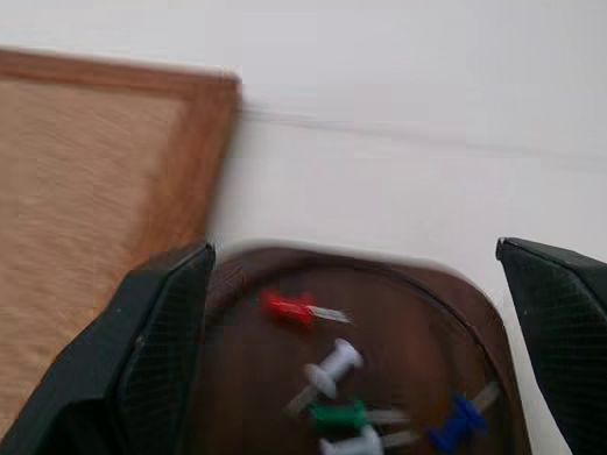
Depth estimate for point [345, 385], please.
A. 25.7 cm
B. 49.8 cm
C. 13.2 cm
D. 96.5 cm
C
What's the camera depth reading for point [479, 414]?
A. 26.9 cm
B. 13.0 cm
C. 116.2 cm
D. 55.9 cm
B
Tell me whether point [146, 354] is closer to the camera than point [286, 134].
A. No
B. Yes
B
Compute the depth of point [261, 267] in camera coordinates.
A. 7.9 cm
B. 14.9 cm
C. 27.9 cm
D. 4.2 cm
B
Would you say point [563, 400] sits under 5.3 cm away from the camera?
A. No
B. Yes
A
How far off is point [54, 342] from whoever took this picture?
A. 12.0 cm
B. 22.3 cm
A
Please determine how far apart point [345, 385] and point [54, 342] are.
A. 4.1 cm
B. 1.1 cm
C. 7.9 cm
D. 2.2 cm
C
